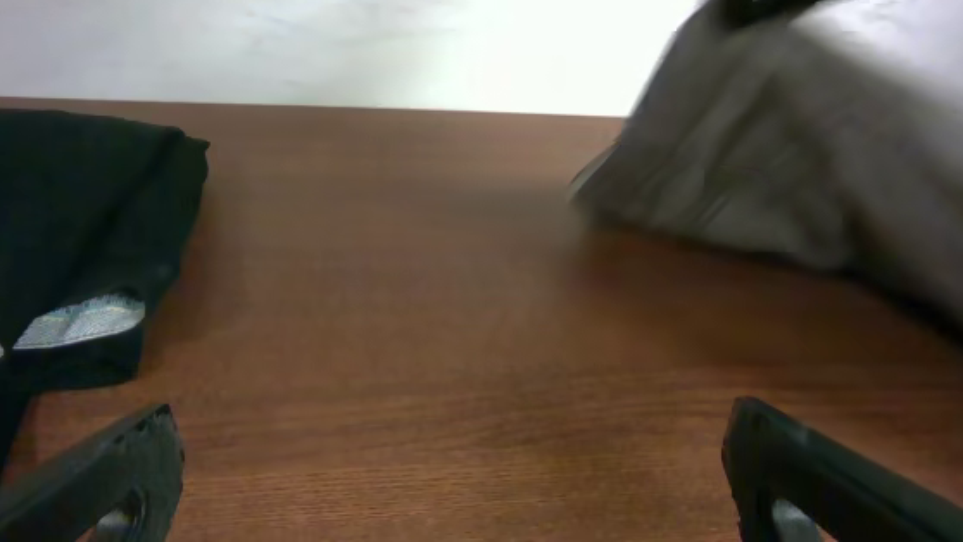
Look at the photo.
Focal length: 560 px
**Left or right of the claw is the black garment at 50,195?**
left

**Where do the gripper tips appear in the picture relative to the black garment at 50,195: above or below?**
below

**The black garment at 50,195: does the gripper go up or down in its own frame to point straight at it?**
down

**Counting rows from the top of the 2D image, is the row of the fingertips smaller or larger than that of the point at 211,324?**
larger

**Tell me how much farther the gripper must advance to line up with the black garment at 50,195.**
22.2 centimeters

